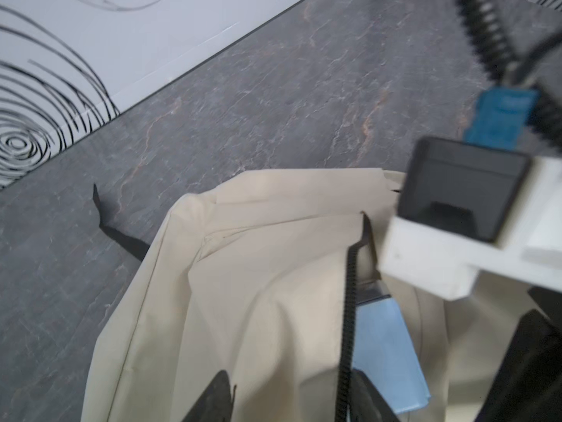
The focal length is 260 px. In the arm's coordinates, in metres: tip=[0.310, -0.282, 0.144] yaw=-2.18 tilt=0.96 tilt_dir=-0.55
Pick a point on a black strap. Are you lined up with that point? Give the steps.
Black strap: pixel (137, 247)
Where the gripper would land if lowered vertically: (294, 378)
Gap right in the picture: about -0.193 m
Gap up in the picture: about 0.128 m
Picture right, in the arm's axes = (cos(yaw), sin(yaw)) = (cos(-2.18), sin(-2.18)) = (-0.572, -0.820)
Picture up, in the arm's axes = (-sin(yaw), cos(yaw)) = (0.820, -0.572)
Move = gap right * picture right + gap up * picture up = -0.193 * (-0.572, -0.820) + 0.128 * (0.820, -0.572) = (0.215, 0.085) m
New position = tip + move = (0.310, -0.282) + (0.215, 0.085) = (0.525, -0.197) m
Length of the move = sqrt(0.215^2 + 0.085^2) = 0.231 m
Lined up (within 0.02 m)? 0.231 >= 0.02, so no
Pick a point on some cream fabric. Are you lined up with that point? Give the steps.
Cream fabric: pixel (163, 351)
Where the gripper would land if lowered vertically: (294, 378)
Gap right in the picture: about -0.111 m
Gap up in the picture: about 0.019 m
Picture right, in the arm's axes = (cos(yaw), sin(yaw)) = (cos(-2.18), sin(-2.18)) = (-0.572, -0.820)
Picture up, in the arm's axes = (-sin(yaw), cos(yaw)) = (0.820, -0.572)
Move = gap right * picture right + gap up * picture up = -0.111 * (-0.572, -0.820) + 0.019 * (0.820, -0.572) = (0.079, 0.080) m
New position = tip + move = (0.310, -0.282) + (0.079, 0.080) = (0.389, -0.202) m
Length of the move = sqrt(0.079^2 + 0.080^2) = 0.112 m
Lined up (within 0.02 m)? 0.112 >= 0.02, so no
